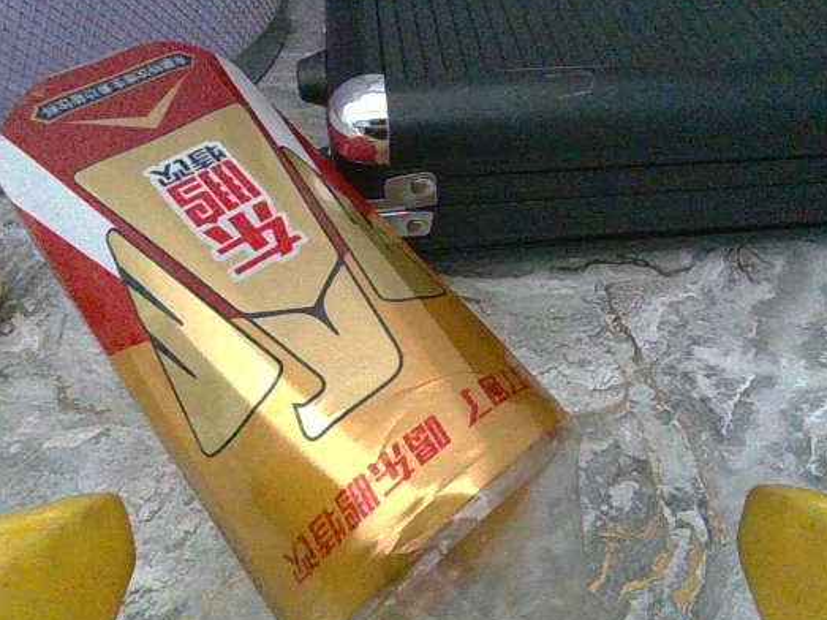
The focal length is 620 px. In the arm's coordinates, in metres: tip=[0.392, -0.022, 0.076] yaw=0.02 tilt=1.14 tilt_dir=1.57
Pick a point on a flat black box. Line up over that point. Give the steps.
Flat black box: pixel (634, 65)
Spot straight below the gripper: (437, 520)
Error right in the picture ≈ 0.054 m
Error up in the picture ≈ 0.113 m
Picture right, in the arm's axes = (cos(yaw), sin(yaw)) = (cos(0.02), sin(0.02)) = (1.000, 0.020)
Picture up, in the arm's axes = (-sin(yaw), cos(yaw)) = (-0.020, 1.000)
Move = error right × picture right + error up × picture up = 0.054 × (1.000, 0.020) + 0.113 × (-0.020, 1.000) = (0.052, 0.114) m
New position = tip + move = (0.392, -0.022) + (0.052, 0.114) = (0.444, 0.092) m
Length of the move = √(0.052² + 0.114²) = 0.125 m
Lined up before the move (within 0.02 m)? 0.125 ≥ 0.02, so no
